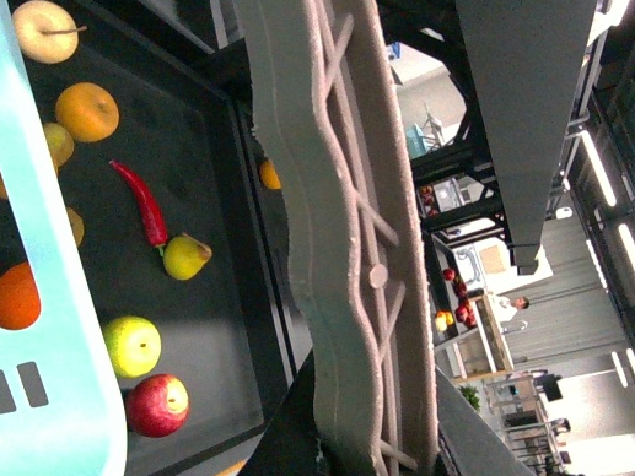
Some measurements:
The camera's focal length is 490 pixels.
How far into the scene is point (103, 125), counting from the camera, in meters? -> 0.681
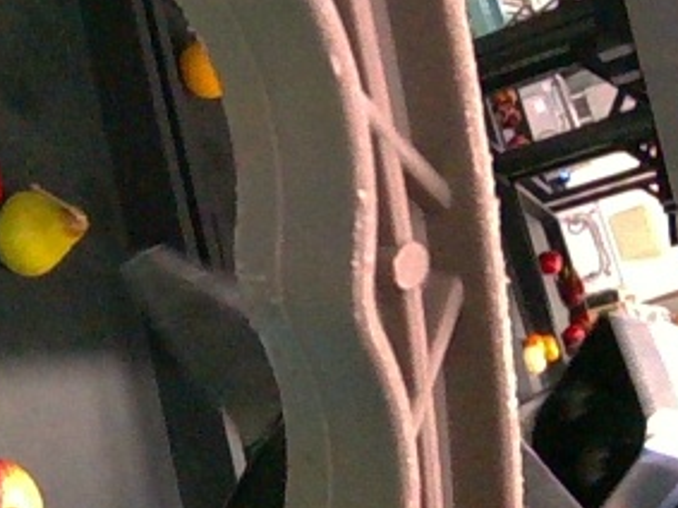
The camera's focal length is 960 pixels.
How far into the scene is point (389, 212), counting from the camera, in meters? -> 0.067
